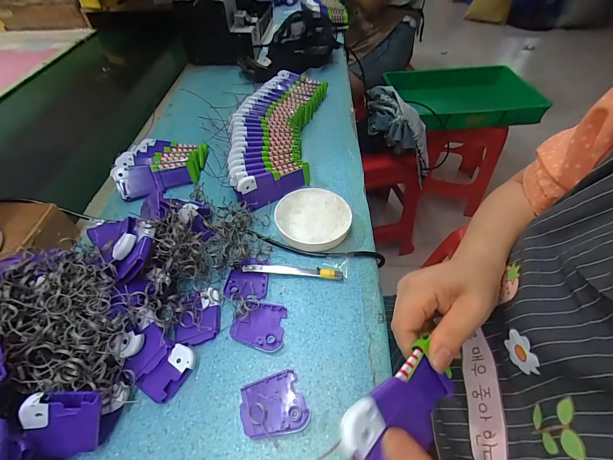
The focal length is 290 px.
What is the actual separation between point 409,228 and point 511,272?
87.6 cm

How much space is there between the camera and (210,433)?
0.27m

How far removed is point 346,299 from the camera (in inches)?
14.09

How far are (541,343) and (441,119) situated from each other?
3.278ft

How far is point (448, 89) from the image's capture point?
126.7cm

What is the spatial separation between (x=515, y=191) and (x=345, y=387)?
309 mm

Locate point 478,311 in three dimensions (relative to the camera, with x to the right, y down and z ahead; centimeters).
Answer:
(13.5, 6.4, 23.0)

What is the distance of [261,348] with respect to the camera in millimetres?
319

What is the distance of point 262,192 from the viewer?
439 millimetres

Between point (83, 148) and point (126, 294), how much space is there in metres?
1.44

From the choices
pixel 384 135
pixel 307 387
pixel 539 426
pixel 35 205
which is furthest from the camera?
pixel 384 135

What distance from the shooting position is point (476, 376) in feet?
0.90

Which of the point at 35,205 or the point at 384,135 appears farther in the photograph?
the point at 384,135

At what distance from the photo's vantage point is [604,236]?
0.20 meters

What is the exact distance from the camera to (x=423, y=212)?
1358 millimetres

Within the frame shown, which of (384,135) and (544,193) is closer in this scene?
(544,193)

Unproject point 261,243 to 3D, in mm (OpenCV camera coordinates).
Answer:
(-61, 18, 399)

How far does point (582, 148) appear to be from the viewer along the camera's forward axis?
0.26 meters

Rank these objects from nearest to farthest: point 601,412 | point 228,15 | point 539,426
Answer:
point 601,412 < point 539,426 < point 228,15

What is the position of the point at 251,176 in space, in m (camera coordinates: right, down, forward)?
(-0.079, -0.076, 0.421)

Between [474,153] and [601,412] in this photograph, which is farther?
[474,153]

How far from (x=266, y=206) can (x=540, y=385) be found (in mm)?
364

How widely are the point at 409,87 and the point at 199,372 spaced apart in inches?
52.29
